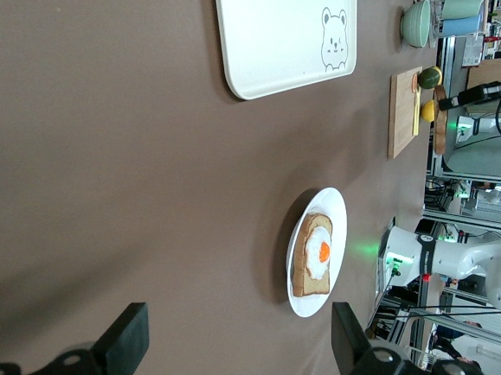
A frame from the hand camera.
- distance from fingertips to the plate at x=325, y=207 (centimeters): 44.7
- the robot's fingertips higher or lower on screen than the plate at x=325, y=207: lower
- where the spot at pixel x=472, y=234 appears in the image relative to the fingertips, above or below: above
